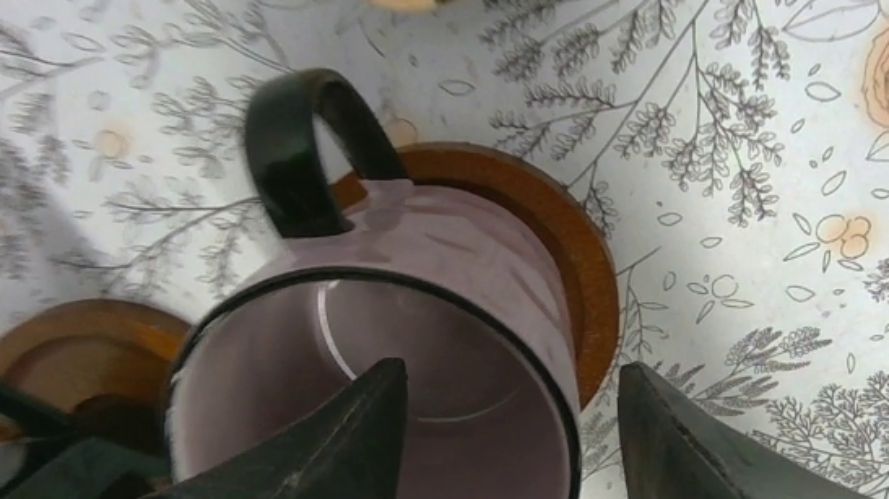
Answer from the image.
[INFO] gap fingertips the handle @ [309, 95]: 0.069 metres
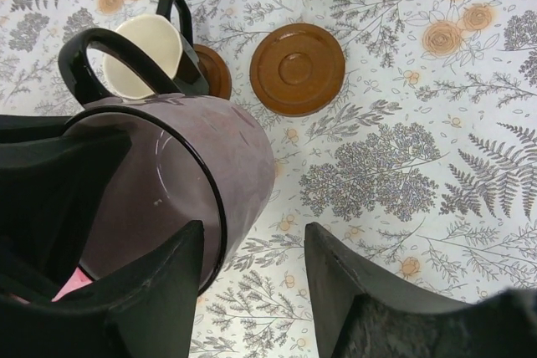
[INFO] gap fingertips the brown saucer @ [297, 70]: 0.312 metres
